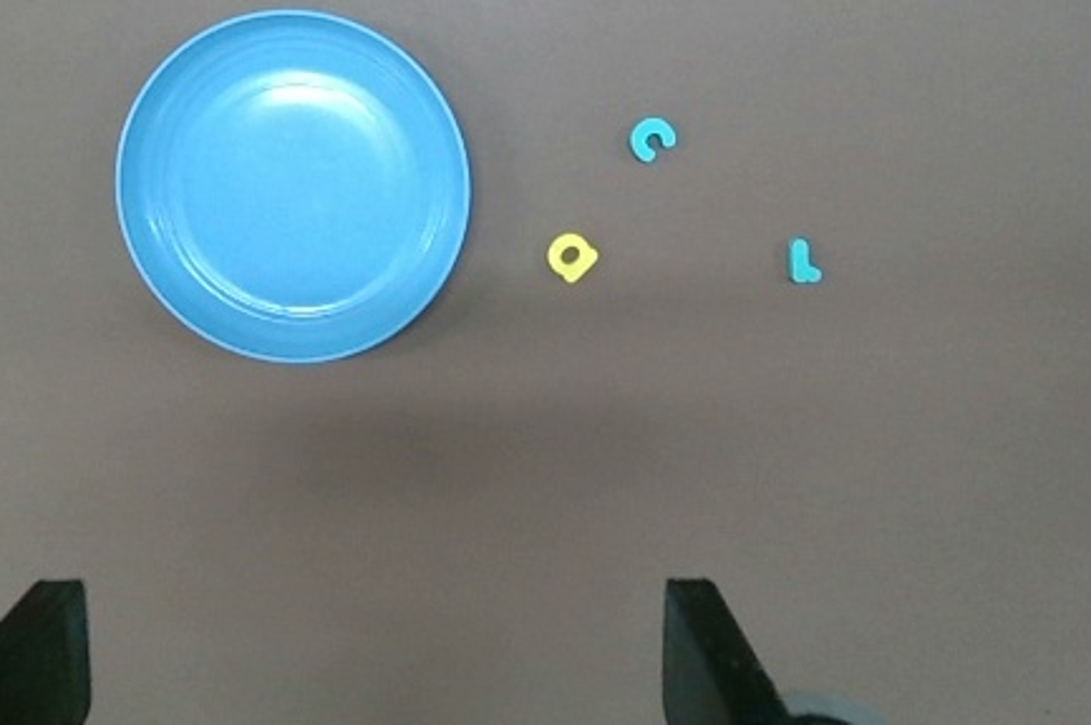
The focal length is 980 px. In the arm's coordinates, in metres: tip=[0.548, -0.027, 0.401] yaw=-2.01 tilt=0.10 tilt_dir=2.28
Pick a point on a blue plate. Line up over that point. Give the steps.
Blue plate: at (291, 174)
Going straight down, the gripper lands at: (450, 218)
Gap right in the image ~ -0.092 m
Gap up in the image ~ 0.024 m
Image right, in the arm's axes = (cos(yaw), sin(yaw)) = (cos(-2.01), sin(-2.01)) = (-0.425, -0.905)
Image up, in the arm's axes = (-sin(yaw), cos(yaw)) = (0.905, -0.425)
Move = gap right * image right + gap up * image up = -0.092 * (-0.425, -0.905) + 0.024 * (0.905, -0.425) = (0.061, 0.073) m
Goal = tip + move = (0.548, -0.027) + (0.061, 0.073) = (0.609, 0.046) m
Distance to move = sqrt(0.061**2 + 0.073**2) = 0.095 m
Lined up already (within 0.02 m)? 0.095 >= 0.02, so no
